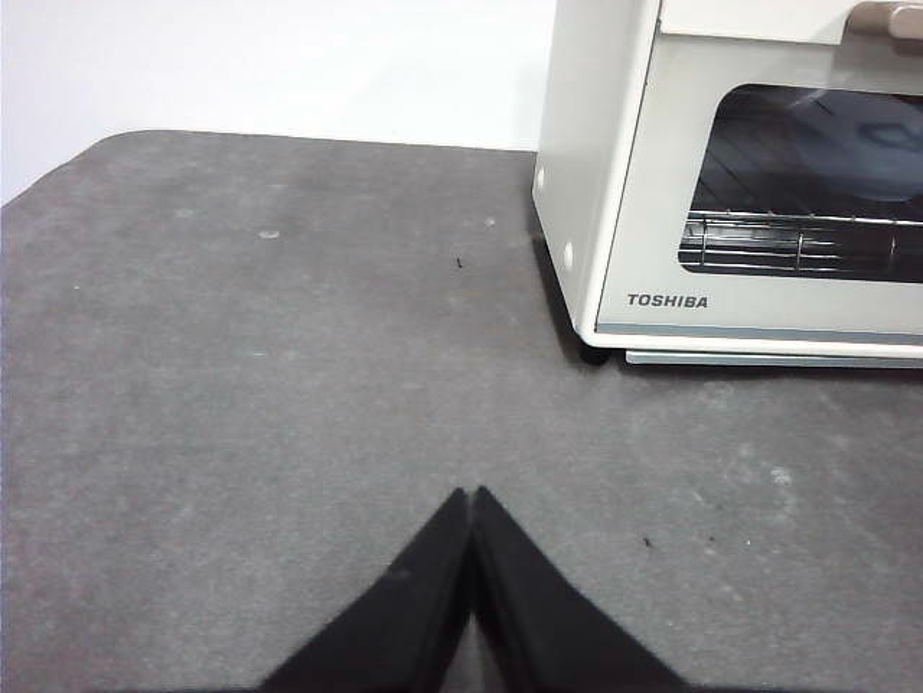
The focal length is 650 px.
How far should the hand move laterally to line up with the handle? 15.2 cm to the right, approximately.
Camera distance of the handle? I'd say 23.4 cm.
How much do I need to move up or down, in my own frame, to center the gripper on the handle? Shift 9.6 cm up to line up.
